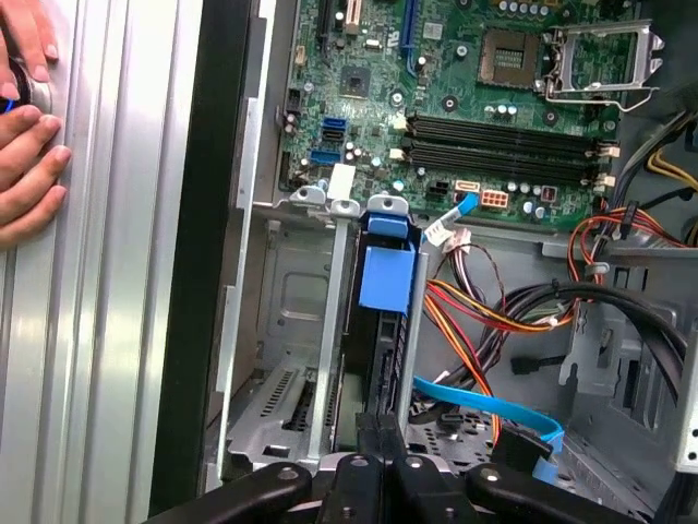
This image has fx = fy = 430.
- So how far away from us is the spot at pixel (657, 71) in this picture? In inches, please.
= 11.3
- What's the camera depth reading for the spot at pixel (420, 401)? In inches, please.
= 10.8
- How far off is the spot at pixel (272, 224) from whoever took this picture? In inches, please.
= 13.2
- Tell me the distance between the camera and the spot at pixel (131, 456). In inches, please.
= 14.1
- depth from camera for the spot at pixel (201, 480)
In inches, please.
= 7.0
